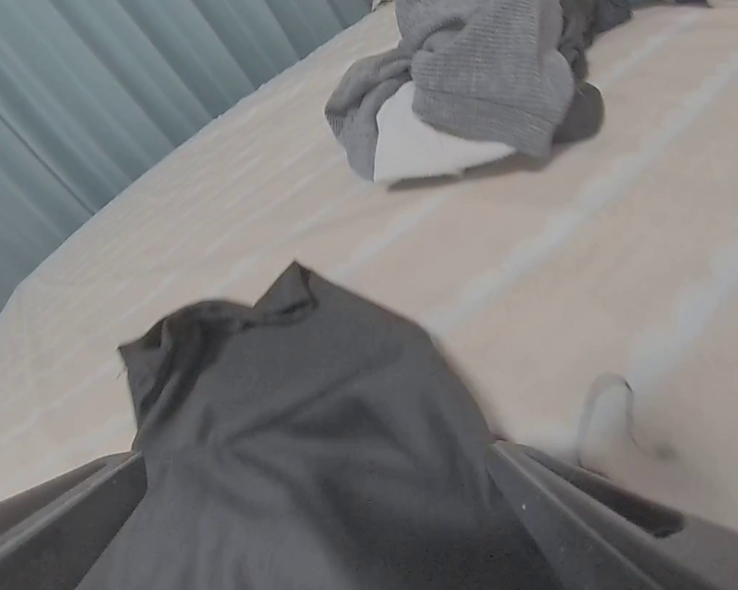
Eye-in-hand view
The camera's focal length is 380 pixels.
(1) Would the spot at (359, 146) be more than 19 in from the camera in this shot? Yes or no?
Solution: no
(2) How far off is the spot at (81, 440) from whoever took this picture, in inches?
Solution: 9.5 in
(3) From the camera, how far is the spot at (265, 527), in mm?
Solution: 140 mm
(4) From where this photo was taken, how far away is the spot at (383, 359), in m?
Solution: 0.167 m
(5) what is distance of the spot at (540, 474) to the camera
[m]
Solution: 0.080 m
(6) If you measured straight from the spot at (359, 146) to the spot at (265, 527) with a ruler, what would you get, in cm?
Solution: 26.3 cm
